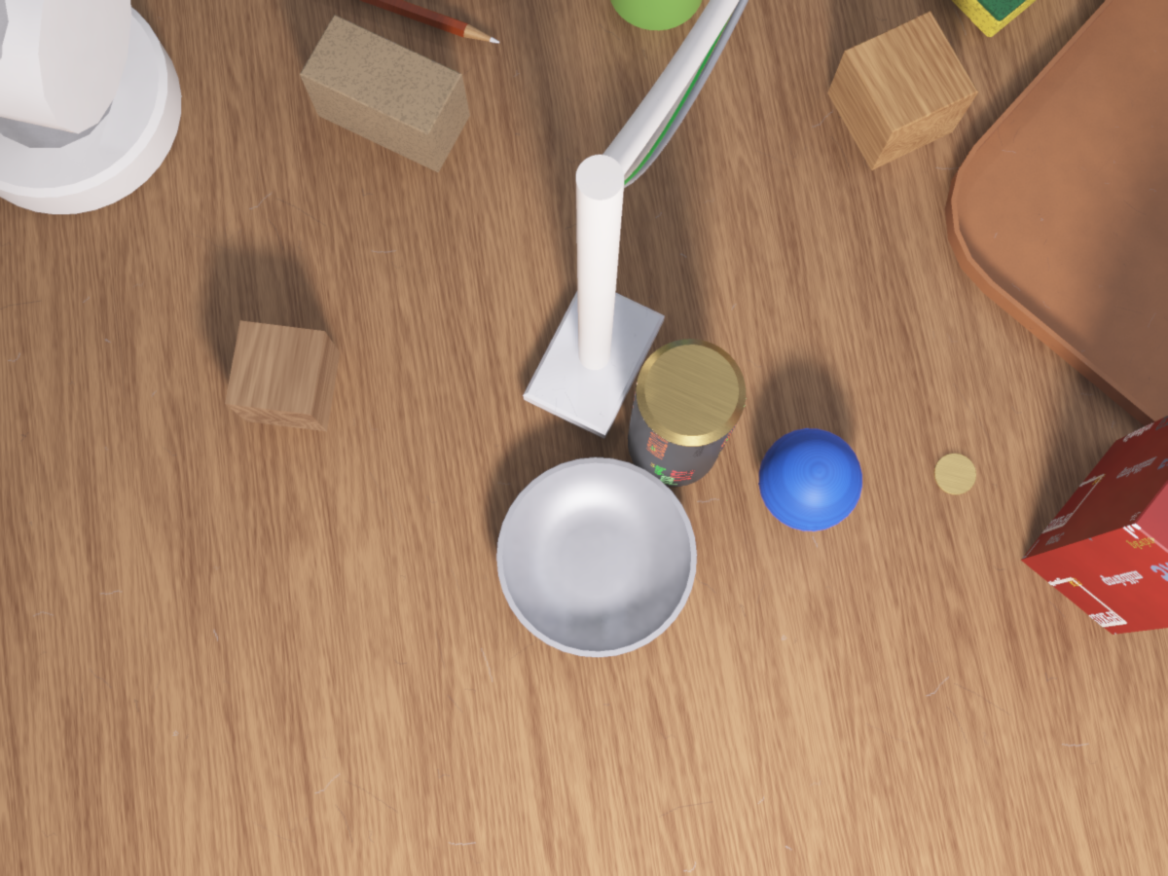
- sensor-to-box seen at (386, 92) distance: 751 mm
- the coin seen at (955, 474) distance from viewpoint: 764 mm
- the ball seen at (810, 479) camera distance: 709 mm
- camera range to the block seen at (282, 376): 729 mm
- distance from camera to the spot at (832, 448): 716 mm
